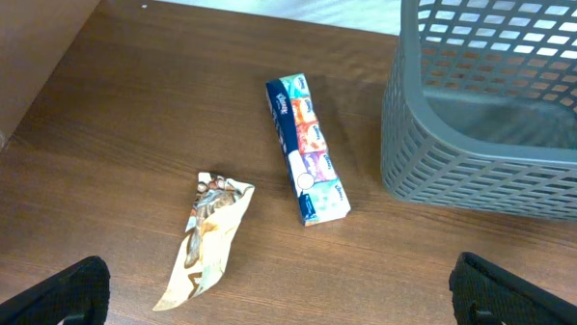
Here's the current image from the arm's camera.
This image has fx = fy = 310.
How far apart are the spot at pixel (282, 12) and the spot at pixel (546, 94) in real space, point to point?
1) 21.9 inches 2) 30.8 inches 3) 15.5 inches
1
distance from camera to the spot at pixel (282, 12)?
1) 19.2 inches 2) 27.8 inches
2
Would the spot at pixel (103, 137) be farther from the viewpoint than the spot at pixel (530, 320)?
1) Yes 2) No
1
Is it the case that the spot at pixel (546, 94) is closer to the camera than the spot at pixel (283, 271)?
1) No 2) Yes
1
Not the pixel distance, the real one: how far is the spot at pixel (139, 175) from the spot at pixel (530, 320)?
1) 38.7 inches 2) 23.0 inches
2
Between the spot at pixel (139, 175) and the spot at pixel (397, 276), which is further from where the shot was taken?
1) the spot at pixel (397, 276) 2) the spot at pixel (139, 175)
2
